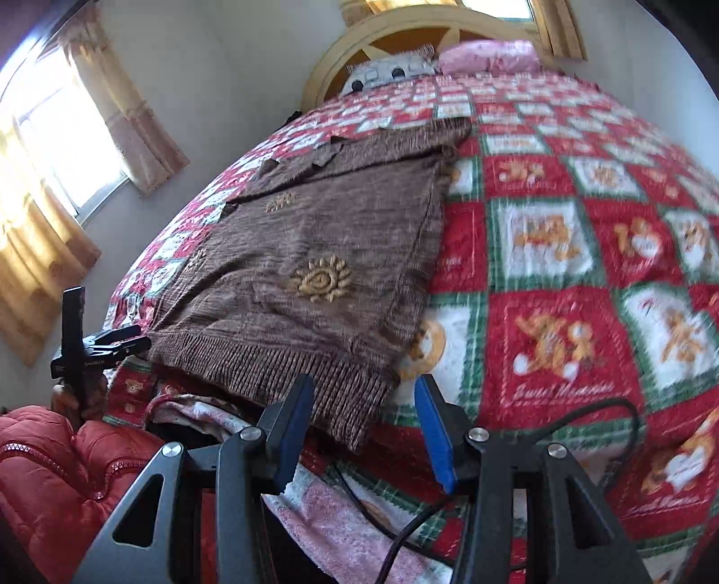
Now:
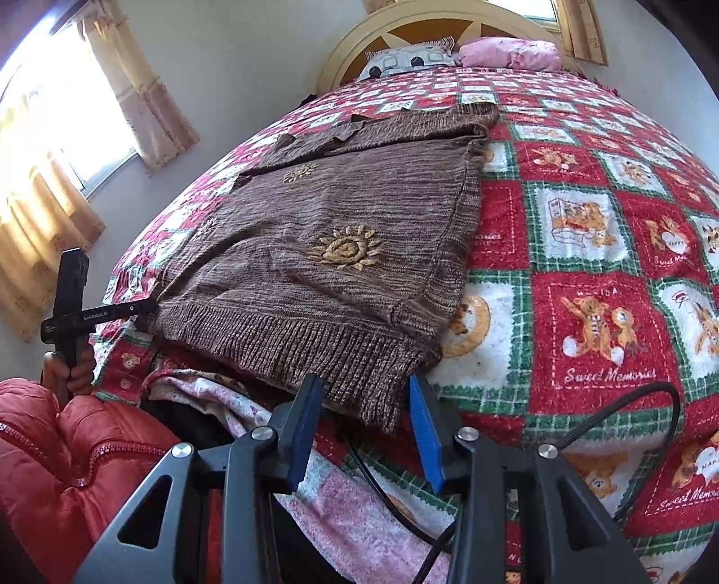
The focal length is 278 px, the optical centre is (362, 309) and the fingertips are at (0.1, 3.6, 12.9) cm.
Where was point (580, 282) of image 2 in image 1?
[537, 300]
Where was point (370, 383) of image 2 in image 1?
[337, 405]
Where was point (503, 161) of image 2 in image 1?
[469, 180]
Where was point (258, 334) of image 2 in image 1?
[244, 361]
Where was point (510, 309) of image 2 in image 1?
[464, 332]
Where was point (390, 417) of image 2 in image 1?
[355, 437]
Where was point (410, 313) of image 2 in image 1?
[366, 346]
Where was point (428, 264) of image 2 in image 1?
[391, 293]
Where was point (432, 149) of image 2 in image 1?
[402, 173]
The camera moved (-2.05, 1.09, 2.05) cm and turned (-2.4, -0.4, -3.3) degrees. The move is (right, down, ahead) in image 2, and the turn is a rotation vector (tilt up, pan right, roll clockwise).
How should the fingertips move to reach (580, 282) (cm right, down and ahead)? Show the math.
In image 1: (537, 300)
Lens distortion: too large to triangulate
Depth ≈ 13.1 cm
Right of the camera ≈ 13.4 cm
Down from the camera ≈ -1.6 cm
From the fingertips = (right, down, depth) − fingertips = (13.4, -1.6, 13.1) − (0.1, 3.6, 12.9) = (13.3, -5.2, 0.2) cm
Between the fingers? no
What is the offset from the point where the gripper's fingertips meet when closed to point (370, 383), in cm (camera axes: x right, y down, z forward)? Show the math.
In image 1: (337, 405)
Lens distortion: small
Corrected for the turn = (337, 405) rotated by (2.4, 0.4, 3.3) degrees = (334, 391)
Shift in x = 334 − 370 = -36 px
Pixels from centre = 334 − 362 = -28 px
Depth = (focal length × move right − pixels from centre × move ahead) / shift = (278 × (-2.05) − (-28) × 2.05) / (-36) = (-569.9 − (-57.4)) / (-36) = -512.5 / (-36) = 14.2 cm
Right of the camera = (x − centre x) × depth / focal length = (370 − 362) × 14.2 / 278 = 0.4 cm
Down from the camera = (y − centre y) × depth / focal length = (383 − 309) × 14.2 / 278 = 3.8 cm
From the fingertips = (right, down, depth) − fingertips = (0.4, 3.8, 14.2) − (0.1, 3.6, 12.9) = (0.3, 0.2, 1.3) cm
Between the fingers? maybe
